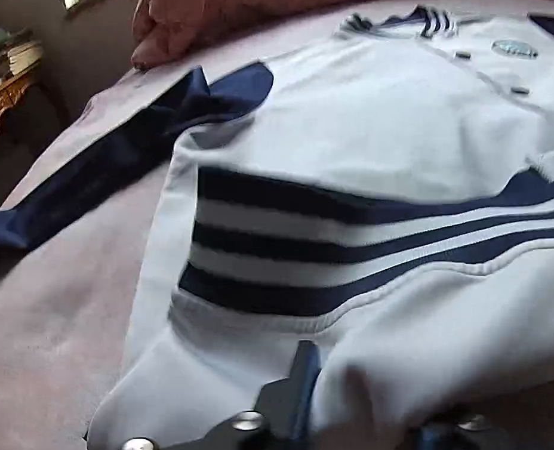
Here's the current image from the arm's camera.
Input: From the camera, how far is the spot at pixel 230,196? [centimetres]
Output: It's about 15.6 cm away.
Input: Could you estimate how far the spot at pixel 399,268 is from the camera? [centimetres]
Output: The depth is 13.0 cm.
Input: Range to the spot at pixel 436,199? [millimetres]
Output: About 187 mm from the camera.
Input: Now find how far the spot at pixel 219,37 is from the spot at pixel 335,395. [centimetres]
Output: I'd say 97.6 cm.
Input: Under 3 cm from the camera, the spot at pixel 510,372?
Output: no
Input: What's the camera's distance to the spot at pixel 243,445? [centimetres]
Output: 6.9 cm.
